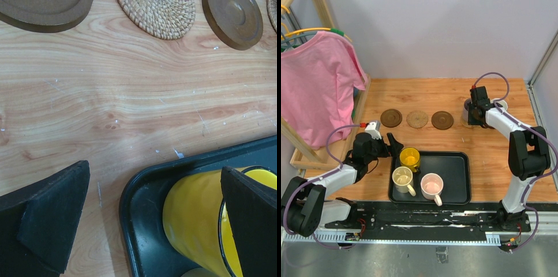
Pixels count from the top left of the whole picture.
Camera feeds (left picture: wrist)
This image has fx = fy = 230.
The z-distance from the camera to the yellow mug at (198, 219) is 16.2 cm.
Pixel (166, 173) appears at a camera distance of 22.0 cm.
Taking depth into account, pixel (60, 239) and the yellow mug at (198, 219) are 9.7 cm apart.
